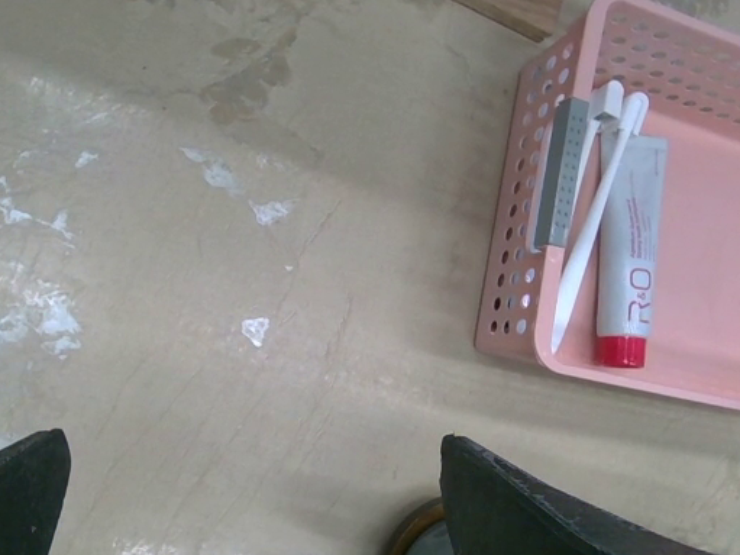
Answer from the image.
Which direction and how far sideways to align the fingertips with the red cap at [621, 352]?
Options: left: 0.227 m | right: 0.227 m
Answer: right: 0.227 m
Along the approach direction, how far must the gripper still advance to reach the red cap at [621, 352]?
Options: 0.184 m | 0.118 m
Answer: 0.184 m
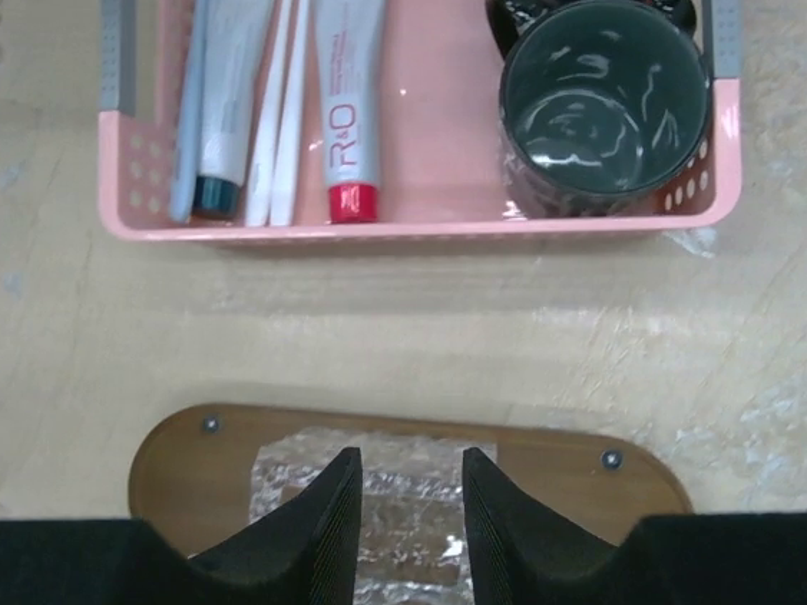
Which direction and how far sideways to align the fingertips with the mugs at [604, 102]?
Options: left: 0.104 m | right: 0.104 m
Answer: right: 0.104 m
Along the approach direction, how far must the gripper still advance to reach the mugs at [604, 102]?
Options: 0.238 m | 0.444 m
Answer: 0.238 m
